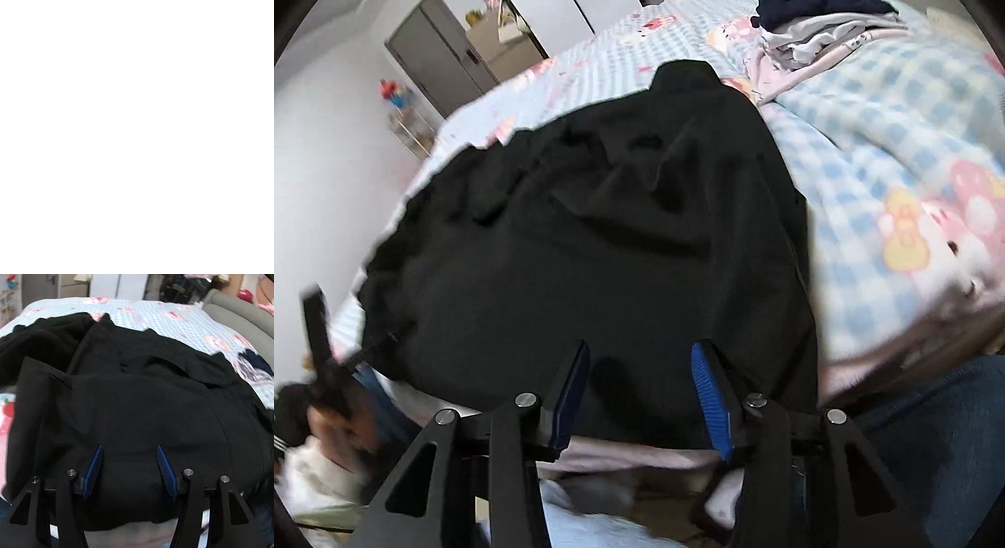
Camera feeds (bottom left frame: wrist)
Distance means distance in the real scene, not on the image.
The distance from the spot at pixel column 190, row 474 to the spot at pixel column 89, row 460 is 7.2 cm.
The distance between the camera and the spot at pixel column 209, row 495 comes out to 6.3 cm.
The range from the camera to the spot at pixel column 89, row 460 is 8.8 cm.
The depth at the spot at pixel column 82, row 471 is 7.5 cm.
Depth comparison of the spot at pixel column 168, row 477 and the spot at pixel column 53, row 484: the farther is the spot at pixel column 168, row 477.
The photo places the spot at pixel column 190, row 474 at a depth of 7.2 cm.
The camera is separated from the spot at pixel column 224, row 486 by 5.7 cm.
